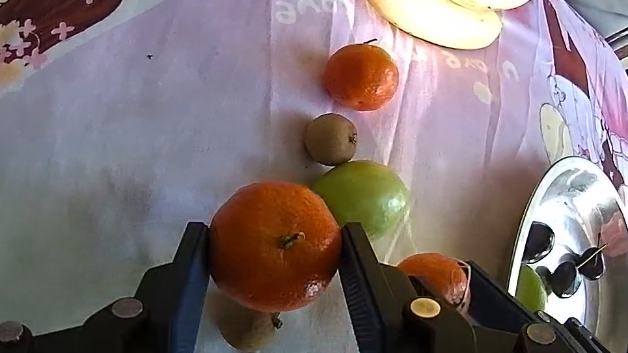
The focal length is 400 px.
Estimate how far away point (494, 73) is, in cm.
27.1
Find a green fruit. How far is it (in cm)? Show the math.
Location: (368, 194)
Opposite edges: (341, 164), (391, 229)
Apparent size = sqrt((391 - 341)^2 + (229 - 164)^2) = 82 px
Physical size: about 3.6 cm
Distance = focal length * physical size / apparent size = 400 * 3.6 / 82 = 17.6 cm
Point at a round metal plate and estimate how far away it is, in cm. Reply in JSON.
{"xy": [574, 199], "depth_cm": 26.1}
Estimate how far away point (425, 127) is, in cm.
22.4
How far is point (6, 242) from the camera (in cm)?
13.0
